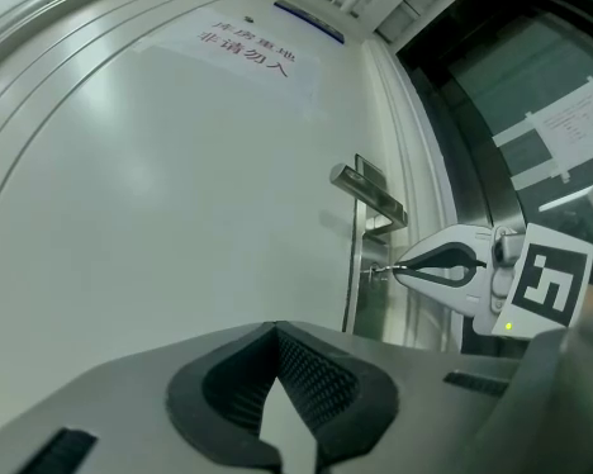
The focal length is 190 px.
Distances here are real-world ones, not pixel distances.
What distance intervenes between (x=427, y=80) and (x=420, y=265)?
0.977 meters

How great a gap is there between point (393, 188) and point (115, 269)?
411mm

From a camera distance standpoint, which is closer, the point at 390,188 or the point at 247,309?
the point at 247,309

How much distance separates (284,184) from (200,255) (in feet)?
0.418

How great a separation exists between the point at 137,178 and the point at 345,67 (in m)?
0.584

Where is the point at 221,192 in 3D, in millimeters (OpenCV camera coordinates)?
(-78, -47, 185)

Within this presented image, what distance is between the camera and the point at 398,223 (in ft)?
0.783

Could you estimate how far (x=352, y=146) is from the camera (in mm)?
321

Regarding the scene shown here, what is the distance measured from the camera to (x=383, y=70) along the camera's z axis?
0.498 meters

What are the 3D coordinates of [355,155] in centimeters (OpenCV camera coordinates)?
(10.6, -14.2, 31.6)

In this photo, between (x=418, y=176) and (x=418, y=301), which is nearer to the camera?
(x=418, y=301)

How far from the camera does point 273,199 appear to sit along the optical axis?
0.214 metres

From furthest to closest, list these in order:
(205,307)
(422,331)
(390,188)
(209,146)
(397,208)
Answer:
1. (390,188)
2. (422,331)
3. (397,208)
4. (209,146)
5. (205,307)

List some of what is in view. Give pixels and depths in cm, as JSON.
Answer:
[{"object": "key", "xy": [379, 271], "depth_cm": 26.4}]

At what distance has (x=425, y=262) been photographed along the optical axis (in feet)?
0.670

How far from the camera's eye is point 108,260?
120 millimetres

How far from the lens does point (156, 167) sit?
155 mm

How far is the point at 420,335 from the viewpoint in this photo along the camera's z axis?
0.246m
